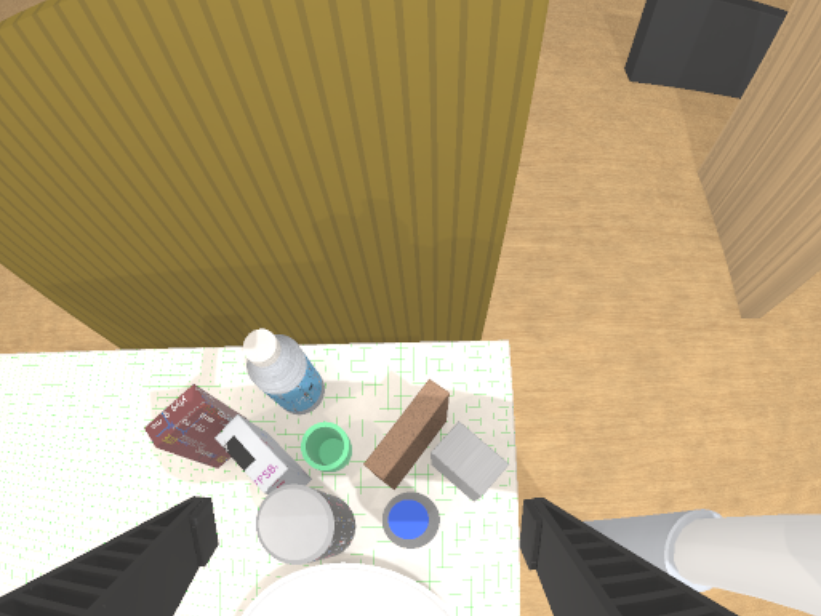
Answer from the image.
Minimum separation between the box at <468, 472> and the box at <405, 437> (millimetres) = 14
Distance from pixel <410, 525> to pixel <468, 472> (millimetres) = 82
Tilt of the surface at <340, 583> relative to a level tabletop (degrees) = 29
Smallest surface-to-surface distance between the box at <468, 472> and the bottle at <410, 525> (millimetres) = 30
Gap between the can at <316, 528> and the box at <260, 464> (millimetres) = 10
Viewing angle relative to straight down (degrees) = 25
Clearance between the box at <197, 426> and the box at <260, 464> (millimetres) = 7
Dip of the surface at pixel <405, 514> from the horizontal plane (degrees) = 0
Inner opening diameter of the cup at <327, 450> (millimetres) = 38
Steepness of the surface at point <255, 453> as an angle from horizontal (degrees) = 0
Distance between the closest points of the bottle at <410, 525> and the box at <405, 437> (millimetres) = 14
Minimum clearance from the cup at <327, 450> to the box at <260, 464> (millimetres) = 11
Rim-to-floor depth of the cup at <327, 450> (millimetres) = 42
